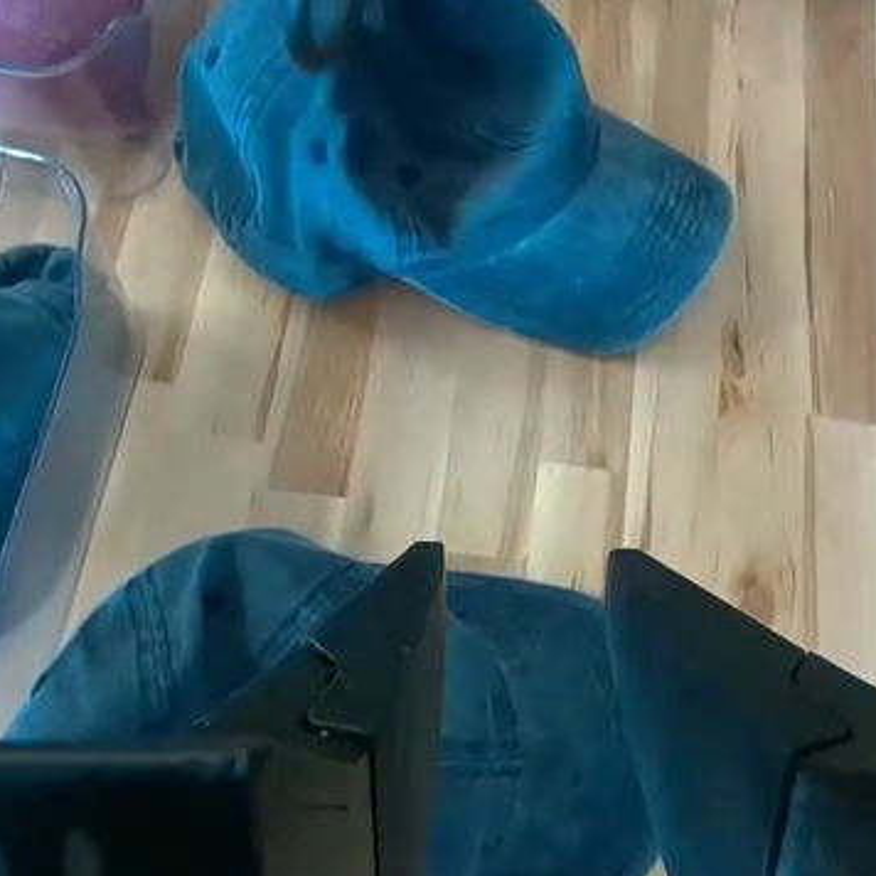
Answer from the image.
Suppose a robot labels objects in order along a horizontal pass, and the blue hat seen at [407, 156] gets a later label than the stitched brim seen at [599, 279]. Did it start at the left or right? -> Right
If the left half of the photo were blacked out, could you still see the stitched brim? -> Yes
